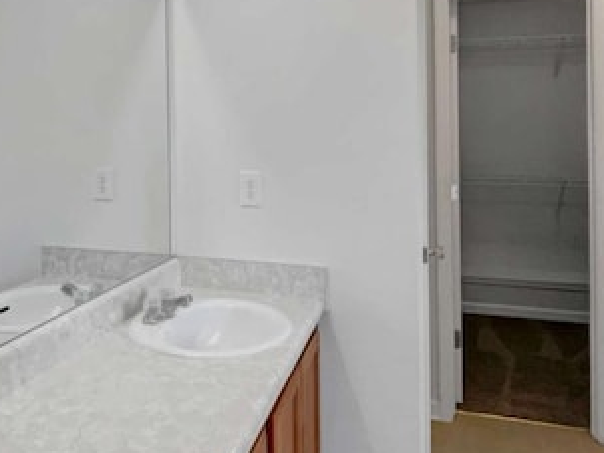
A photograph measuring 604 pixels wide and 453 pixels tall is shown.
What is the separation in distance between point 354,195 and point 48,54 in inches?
41.6

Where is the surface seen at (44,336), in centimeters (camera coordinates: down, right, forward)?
(26, -61, 128)

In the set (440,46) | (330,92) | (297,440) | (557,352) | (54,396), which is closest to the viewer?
(54,396)

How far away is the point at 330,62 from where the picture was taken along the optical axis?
1943mm

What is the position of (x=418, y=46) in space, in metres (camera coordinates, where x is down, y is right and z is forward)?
(-0.59, 0.37, 1.91)

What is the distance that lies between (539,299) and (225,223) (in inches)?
132

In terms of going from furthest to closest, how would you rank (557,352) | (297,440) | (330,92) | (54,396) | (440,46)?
(557,352) > (440,46) > (330,92) > (297,440) > (54,396)

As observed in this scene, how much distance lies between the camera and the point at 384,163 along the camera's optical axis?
76.3 inches

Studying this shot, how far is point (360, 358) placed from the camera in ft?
6.57

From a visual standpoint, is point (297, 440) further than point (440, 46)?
No

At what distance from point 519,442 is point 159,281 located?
1.85 metres

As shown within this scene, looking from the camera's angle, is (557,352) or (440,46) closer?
(440,46)

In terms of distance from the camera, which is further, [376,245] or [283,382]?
[376,245]

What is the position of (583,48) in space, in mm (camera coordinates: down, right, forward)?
(-1279, 1986, 4323)

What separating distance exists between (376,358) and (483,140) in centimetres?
304

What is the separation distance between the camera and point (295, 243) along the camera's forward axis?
202 centimetres

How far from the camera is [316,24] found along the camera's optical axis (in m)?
1.94

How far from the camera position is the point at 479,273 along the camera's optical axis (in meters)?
4.75

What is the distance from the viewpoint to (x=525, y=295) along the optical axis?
4670 mm

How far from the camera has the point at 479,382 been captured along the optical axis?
340 centimetres

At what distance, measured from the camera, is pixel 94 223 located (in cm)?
169

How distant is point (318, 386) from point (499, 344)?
8.14 feet

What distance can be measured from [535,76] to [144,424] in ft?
13.7
